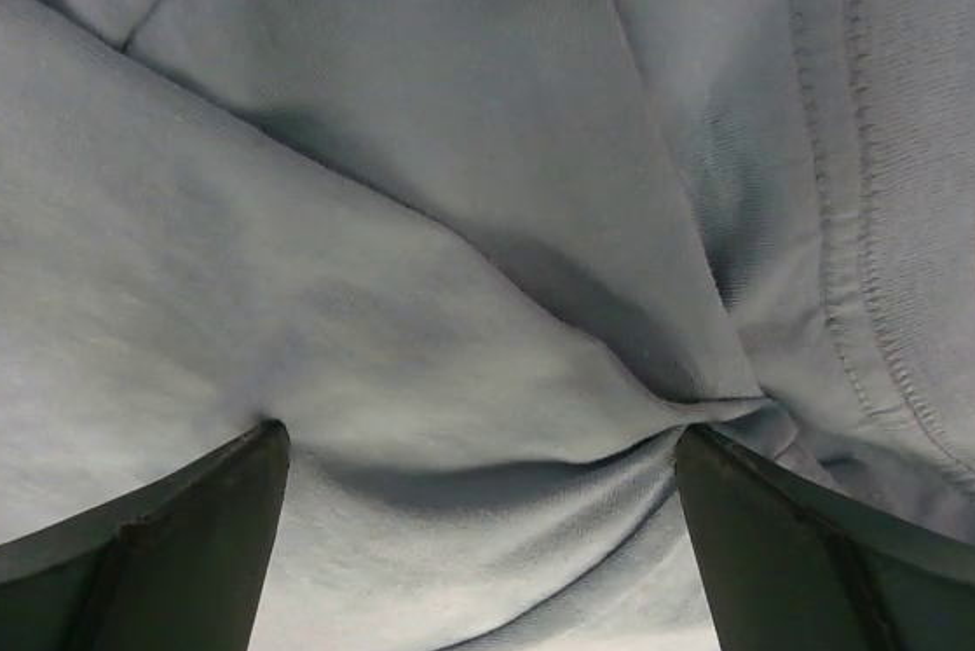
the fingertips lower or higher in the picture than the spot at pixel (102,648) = higher
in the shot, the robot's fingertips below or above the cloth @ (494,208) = below
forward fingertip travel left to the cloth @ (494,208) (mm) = 14
